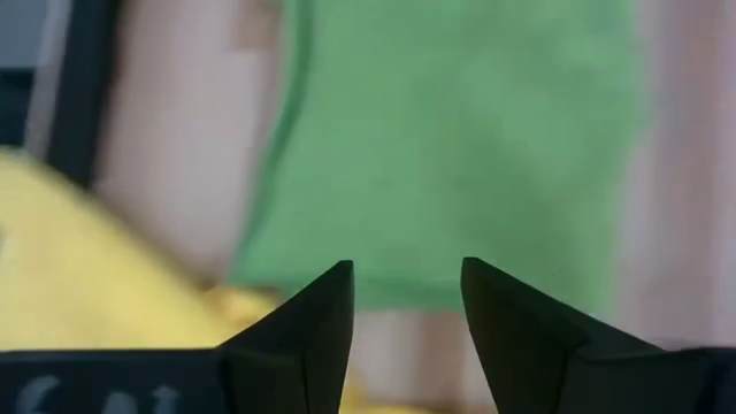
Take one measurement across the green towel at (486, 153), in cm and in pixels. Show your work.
Real size ≈ 20.1 cm
Endpoints: (269, 149), (627, 156)
Apparent size = √((627 − 269)² + (156 − 149)²) = 358 px
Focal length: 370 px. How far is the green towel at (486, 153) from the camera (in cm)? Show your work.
Distance from the camera = focal length × real size / apparent size = 370 × 20.1 / 358 = 20.8 cm
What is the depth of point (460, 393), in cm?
19.8
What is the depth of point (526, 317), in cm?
6.9
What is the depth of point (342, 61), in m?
0.22
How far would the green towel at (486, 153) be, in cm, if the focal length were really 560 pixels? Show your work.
Distance from the camera = focal length × real size / apparent size = 560 × 20.1 / 358 = 31.4 cm
